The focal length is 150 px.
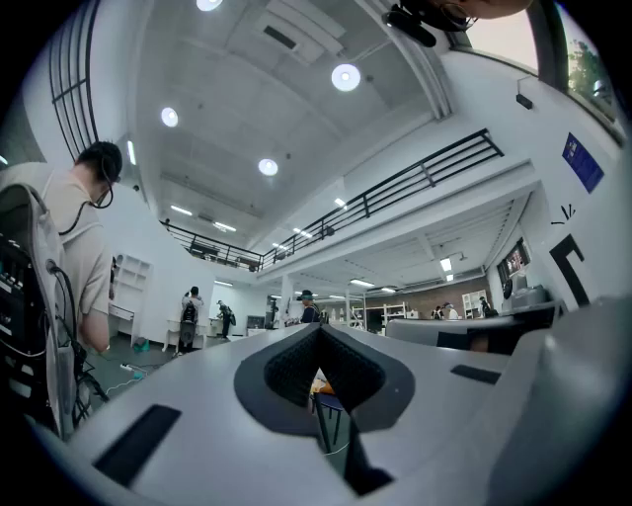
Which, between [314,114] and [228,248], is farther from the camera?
[228,248]

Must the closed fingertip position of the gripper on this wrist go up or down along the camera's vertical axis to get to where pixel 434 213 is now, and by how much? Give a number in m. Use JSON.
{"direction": "up", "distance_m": 0.564}

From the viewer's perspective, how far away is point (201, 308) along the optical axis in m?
3.09

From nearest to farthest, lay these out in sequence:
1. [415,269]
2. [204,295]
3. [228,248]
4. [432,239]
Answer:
[432,239]
[204,295]
[415,269]
[228,248]

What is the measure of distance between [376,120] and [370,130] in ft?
1.11

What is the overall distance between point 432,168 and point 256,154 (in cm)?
457.4

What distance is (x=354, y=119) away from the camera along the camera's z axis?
3.10 m

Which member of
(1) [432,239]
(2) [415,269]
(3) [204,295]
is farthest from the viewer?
(2) [415,269]

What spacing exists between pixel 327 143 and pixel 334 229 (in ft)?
8.54

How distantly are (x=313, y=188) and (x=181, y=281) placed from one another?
180.31 inches

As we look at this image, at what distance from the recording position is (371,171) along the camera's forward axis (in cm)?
337.0

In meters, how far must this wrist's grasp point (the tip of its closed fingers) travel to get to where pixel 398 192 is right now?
3.01

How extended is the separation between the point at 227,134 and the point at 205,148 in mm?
912

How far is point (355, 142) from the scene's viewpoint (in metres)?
3.59

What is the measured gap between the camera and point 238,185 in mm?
4781

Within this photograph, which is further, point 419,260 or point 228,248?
point 228,248

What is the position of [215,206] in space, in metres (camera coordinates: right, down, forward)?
(-4.335, -1.885, 5.400)

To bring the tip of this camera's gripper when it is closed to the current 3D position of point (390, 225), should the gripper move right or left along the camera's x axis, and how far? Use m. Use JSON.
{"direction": "right", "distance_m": 1.132}

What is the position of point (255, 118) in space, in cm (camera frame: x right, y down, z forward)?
(-166.1, -347.5, 294.6)

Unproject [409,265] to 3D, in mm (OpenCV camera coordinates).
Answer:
(2552, 412, 3818)

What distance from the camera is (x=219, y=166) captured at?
13.172 ft

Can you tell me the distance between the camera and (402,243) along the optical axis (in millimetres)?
2787

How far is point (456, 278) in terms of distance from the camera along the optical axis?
4506 mm

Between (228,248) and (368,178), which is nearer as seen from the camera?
(368,178)

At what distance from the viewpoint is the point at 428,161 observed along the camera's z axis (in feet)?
7.05

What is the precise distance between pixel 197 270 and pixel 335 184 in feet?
15.04

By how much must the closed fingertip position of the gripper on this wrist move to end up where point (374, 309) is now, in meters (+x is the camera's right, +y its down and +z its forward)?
(2.770, 2.887, 6.751)
